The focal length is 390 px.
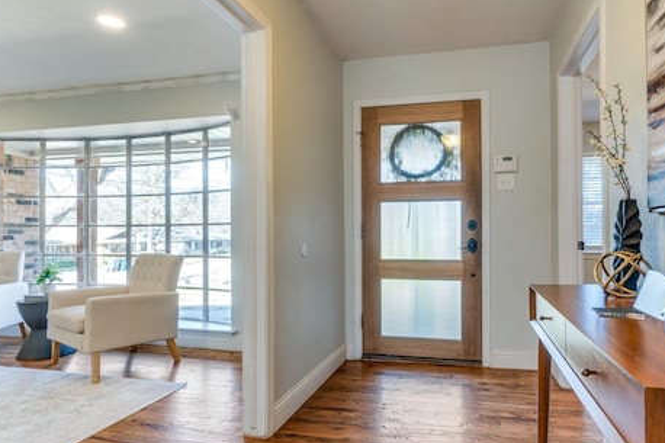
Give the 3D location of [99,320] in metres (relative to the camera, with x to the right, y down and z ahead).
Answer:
(-1.63, 0.72, 3.04)

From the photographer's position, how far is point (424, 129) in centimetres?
315

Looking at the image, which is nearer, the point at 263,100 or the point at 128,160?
the point at 263,100

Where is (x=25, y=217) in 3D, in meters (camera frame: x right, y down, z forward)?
(-3.35, -0.03, 4.88)

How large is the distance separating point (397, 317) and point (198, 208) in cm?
239

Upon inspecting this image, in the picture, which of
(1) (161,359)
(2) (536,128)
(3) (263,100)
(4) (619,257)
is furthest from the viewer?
(1) (161,359)

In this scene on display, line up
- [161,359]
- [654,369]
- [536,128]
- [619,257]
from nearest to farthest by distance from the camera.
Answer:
[654,369] → [619,257] → [536,128] → [161,359]

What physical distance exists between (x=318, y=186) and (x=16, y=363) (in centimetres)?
291

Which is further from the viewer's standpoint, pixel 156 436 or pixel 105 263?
pixel 105 263

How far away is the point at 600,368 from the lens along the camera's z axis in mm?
680

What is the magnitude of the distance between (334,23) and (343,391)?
8.29 feet

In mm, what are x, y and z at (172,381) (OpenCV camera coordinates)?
(-1147, 1178, 3018)

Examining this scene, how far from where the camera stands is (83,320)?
3.12 m

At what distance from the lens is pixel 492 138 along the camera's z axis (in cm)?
293

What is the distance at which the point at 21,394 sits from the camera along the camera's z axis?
9.27ft

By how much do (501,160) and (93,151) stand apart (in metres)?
4.34

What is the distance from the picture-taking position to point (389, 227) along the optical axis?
3246 millimetres

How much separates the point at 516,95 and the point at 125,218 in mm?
4127

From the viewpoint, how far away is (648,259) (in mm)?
1287

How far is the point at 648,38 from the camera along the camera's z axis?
4.06ft

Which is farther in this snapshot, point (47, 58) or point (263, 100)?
point (47, 58)

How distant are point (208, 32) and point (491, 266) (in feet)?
9.03

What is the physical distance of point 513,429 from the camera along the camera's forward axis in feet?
6.44
